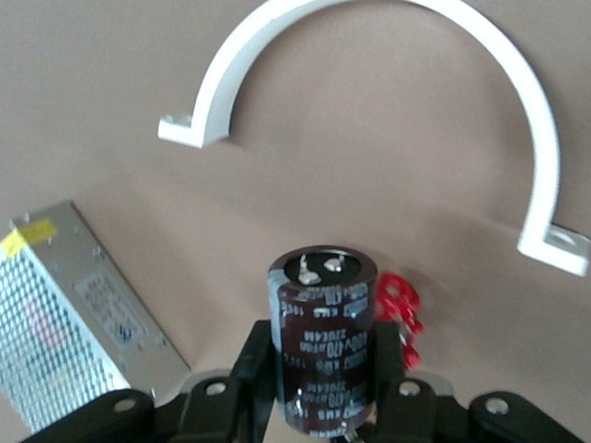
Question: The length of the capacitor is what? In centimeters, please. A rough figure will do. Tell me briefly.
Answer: Approximately 5 centimetres.

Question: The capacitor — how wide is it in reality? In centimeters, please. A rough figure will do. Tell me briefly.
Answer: Approximately 3 centimetres.

